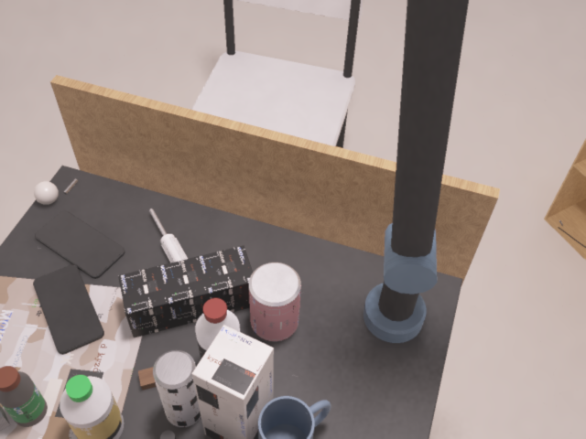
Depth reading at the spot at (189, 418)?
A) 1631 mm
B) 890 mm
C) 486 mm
B) 890 mm
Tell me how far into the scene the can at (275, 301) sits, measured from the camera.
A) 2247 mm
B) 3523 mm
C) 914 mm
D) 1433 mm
C) 914 mm
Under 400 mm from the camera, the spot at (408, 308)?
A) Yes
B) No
B) No
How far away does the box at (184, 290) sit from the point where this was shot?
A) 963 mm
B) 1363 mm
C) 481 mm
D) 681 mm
A) 963 mm
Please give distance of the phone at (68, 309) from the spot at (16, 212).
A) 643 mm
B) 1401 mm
B) 1401 mm
